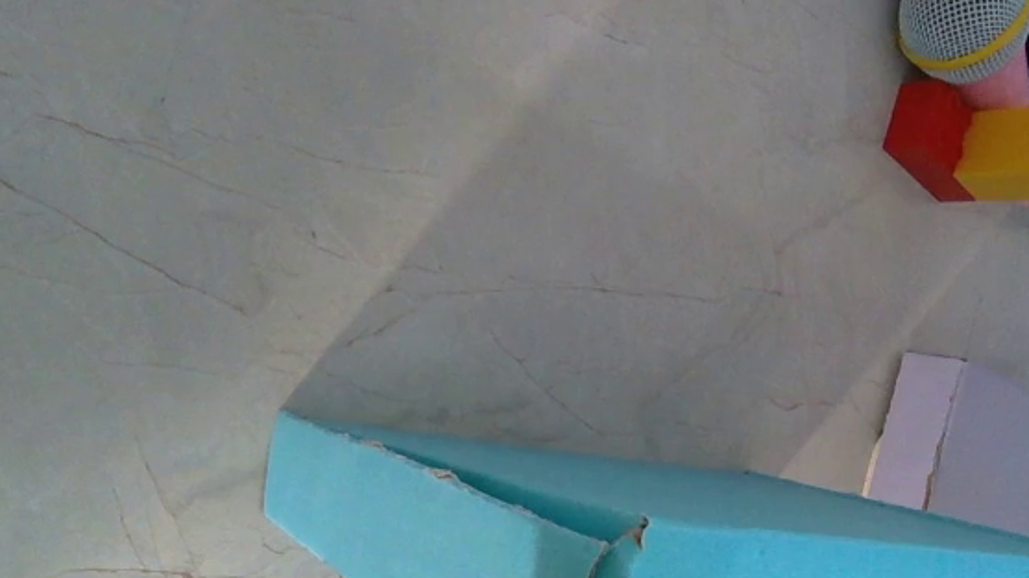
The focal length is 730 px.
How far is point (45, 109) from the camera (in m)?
0.147
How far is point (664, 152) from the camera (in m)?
0.252
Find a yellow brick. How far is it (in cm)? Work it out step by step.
Position in the image: (1020, 150)
Edges: (1021, 109), (1021, 200)
Size in the image = 200 - 109 = 91 px
Physical size ≈ 4.0 cm
Depth = focal length × physical size / size in the image = 730 × 4.0 / 91 = 32.1 cm
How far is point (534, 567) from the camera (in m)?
0.103
